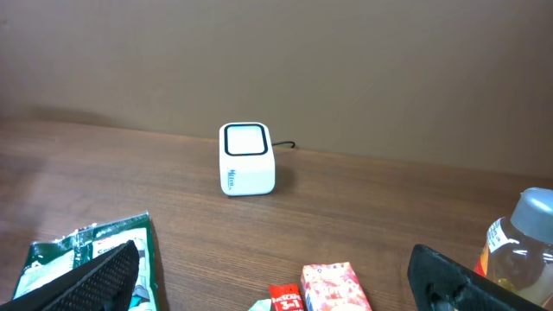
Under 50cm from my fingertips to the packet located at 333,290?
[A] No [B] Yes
[B]
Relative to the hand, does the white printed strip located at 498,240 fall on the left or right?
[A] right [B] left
[A]
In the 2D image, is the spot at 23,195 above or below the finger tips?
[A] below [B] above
[B]
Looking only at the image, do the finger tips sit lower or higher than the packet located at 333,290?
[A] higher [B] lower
[A]
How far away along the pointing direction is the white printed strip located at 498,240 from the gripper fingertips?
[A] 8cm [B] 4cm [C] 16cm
[A]
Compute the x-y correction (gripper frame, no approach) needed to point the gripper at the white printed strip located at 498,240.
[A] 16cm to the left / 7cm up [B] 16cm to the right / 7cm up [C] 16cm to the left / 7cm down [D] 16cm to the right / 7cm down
[D]
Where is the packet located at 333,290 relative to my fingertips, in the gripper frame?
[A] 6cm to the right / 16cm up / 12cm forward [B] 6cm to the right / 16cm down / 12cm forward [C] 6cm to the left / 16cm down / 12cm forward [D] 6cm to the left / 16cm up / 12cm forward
[B]
